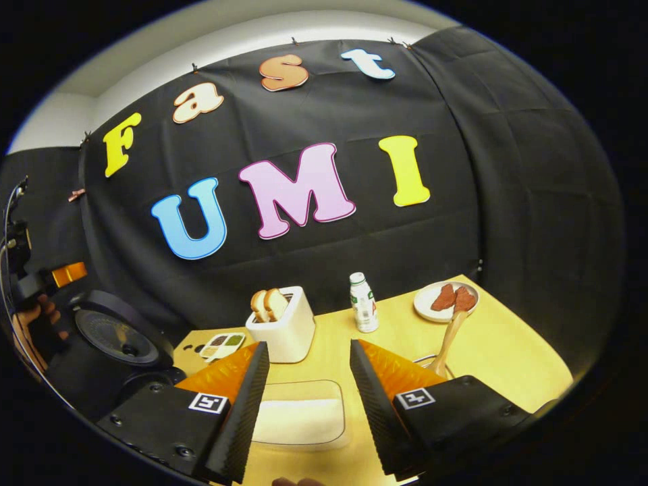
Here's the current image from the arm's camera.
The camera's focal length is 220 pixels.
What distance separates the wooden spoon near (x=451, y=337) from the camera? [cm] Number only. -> 29.5
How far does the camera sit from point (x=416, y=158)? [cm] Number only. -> 71.2
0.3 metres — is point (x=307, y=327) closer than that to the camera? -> no
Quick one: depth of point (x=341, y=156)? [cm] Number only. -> 69.0
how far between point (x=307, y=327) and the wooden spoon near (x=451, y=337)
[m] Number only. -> 0.416
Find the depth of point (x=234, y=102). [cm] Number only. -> 59.4
